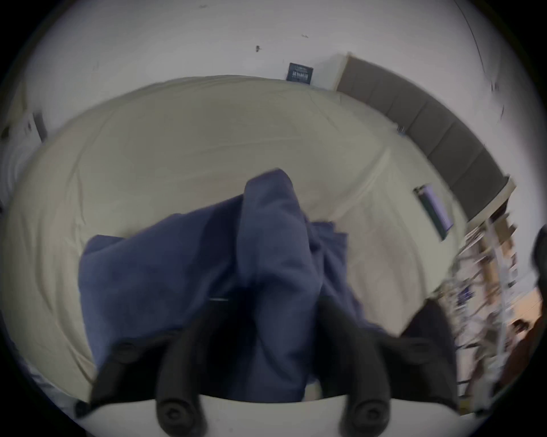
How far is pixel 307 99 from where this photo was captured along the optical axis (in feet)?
1.541

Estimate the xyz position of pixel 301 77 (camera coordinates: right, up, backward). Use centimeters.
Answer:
(18.8, 94.7, -80.1)

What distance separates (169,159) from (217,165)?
0.249 ft

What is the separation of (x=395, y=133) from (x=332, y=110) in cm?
32.2

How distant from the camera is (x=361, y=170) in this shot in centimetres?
28.2

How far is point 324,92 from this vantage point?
644 mm

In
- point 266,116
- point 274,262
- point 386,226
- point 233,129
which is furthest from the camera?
point 266,116

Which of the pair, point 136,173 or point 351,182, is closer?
point 136,173

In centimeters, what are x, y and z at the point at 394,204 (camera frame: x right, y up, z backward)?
(23.7, 3.0, -26.0)

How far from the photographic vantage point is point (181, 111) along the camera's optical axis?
27.6 cm

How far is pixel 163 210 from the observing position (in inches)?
5.94

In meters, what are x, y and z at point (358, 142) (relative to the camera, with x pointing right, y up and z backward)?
(0.218, 0.197, -0.351)

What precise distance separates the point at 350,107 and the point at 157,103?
72.5 centimetres

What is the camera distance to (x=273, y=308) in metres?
0.072

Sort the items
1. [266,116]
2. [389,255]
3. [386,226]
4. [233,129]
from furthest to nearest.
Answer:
[266,116], [233,129], [386,226], [389,255]

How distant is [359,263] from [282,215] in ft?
0.475

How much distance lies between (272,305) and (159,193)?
176 millimetres

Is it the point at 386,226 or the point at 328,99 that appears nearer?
the point at 386,226

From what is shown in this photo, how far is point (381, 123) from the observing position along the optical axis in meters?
0.513

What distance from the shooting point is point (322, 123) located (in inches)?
14.13

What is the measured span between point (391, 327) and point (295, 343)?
17.7 cm

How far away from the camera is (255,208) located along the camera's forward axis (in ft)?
0.319

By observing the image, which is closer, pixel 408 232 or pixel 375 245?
pixel 375 245
